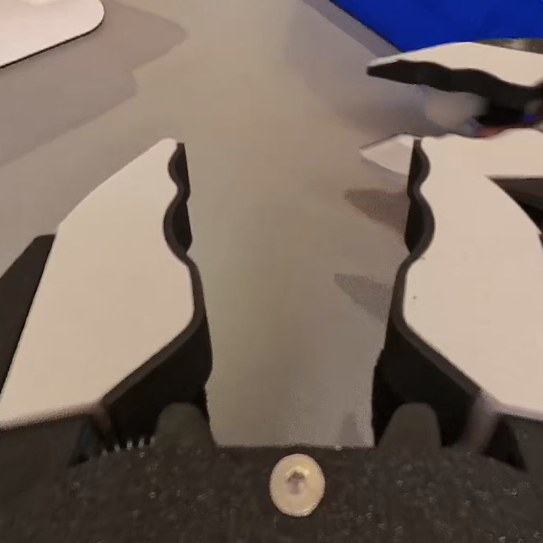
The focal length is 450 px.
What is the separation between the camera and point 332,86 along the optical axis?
1.069ft

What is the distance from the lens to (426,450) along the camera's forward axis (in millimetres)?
57

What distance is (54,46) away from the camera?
0.29m

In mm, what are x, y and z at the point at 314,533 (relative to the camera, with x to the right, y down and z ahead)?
(5, 25, 52)

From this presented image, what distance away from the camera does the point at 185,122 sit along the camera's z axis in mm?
285

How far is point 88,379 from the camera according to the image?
7.0cm

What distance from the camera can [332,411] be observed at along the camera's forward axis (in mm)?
234

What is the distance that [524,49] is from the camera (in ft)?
0.67

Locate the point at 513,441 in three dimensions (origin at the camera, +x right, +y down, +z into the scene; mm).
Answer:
(31, 21, 62)

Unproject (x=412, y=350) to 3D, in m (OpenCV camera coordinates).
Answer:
(0.022, 0.011, 0.072)

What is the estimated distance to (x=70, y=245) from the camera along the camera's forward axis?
90 mm

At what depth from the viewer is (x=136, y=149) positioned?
0.27 m
